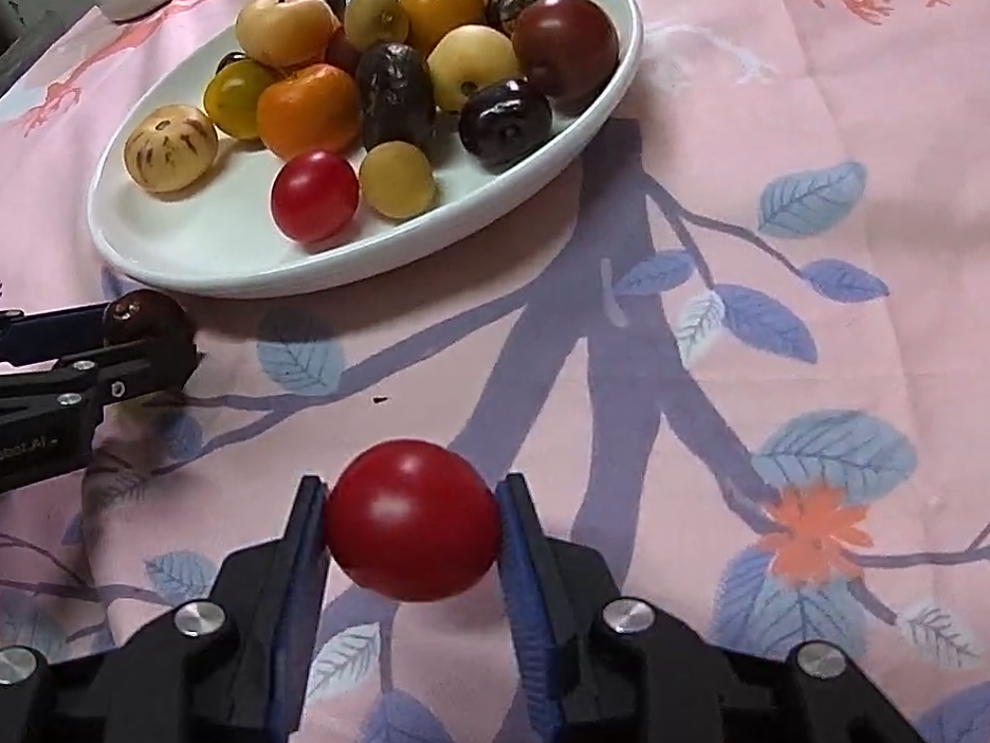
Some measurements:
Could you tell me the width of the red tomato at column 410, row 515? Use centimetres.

about 3.1 centimeters

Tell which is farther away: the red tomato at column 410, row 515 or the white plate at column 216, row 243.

the white plate

